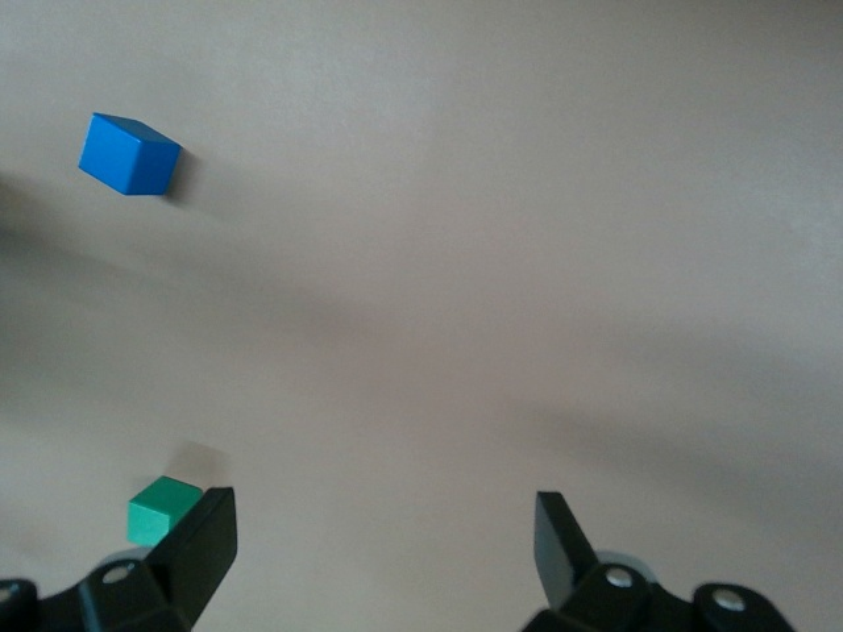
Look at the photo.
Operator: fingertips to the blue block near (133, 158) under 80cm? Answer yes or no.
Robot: yes
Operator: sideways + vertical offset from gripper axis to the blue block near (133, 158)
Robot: left 22.5cm; up 16.0cm
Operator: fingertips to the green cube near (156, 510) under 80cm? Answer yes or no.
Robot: yes
